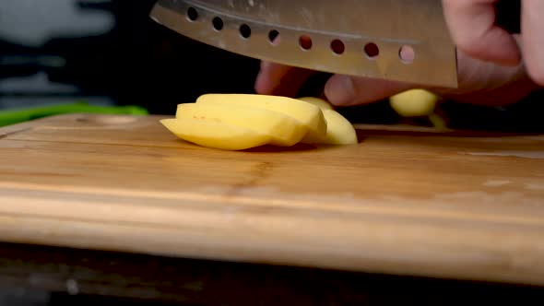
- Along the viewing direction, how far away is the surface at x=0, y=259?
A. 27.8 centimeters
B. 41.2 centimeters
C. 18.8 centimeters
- B.
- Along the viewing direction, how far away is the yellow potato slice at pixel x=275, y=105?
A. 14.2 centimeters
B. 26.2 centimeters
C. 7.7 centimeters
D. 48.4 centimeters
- D.
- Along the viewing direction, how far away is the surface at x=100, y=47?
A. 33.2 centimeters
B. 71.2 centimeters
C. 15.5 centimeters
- B.
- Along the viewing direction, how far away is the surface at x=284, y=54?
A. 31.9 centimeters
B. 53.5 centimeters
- B.
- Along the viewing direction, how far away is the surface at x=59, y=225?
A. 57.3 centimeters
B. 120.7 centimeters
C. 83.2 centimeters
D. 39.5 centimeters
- D.
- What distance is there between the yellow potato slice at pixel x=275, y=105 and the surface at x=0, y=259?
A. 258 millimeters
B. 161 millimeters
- B.
